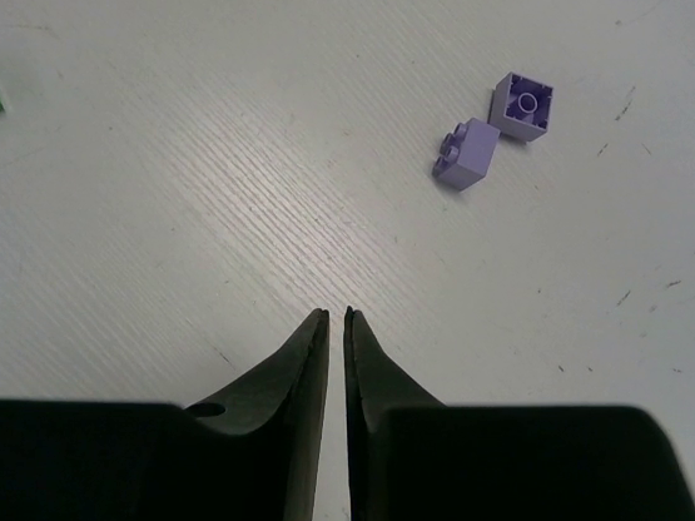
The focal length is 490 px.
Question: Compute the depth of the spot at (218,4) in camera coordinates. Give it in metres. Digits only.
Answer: 0.293

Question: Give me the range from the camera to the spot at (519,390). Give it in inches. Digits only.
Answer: 11.9

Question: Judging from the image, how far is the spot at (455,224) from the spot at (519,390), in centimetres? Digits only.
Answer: 11.1

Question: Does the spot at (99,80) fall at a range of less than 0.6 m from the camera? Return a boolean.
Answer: true

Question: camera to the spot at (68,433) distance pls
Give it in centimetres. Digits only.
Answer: 3.3

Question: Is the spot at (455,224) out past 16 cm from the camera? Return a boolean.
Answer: true

